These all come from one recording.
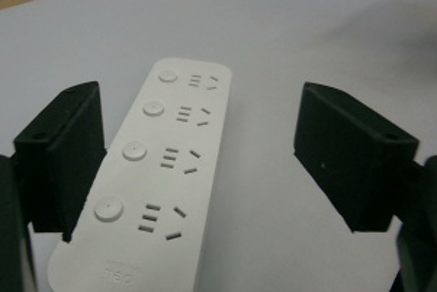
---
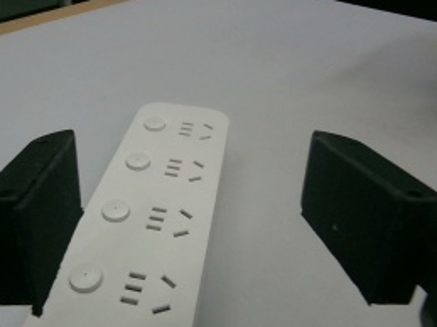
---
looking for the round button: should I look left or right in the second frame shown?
Left.

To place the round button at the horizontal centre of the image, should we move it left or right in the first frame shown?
Right.

